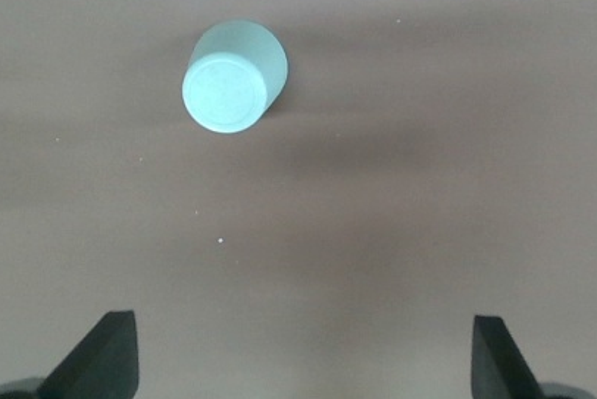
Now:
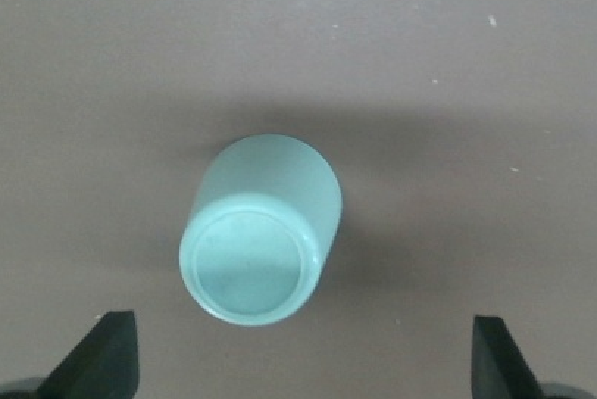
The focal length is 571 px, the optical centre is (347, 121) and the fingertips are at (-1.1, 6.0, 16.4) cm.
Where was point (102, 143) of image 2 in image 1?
[119, 41]
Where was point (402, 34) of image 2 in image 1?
out of view
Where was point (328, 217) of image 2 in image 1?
[276, 72]
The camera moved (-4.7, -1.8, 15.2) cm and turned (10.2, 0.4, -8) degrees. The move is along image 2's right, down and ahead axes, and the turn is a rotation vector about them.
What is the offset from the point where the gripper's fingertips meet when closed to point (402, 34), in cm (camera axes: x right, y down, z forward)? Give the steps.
Same point in image 1: out of view, so can't triangulate
Estimated depth ≈ 29.3 cm
Right of the camera = (x - centre x) × depth / focal length = (402 - 347) × 29.3 / 571 = 2.8 cm
Down from the camera = (y - centre y) × depth / focal length = (34 - 121) × 29.3 / 571 = -4.5 cm
From the fingertips = (right, down, depth) - fingertips = (2.8, -4.5, 29.3) - (-1.1, 6.0, 16.4) = (3.9, -10.5, 12.9) cm
Between the fingers? no
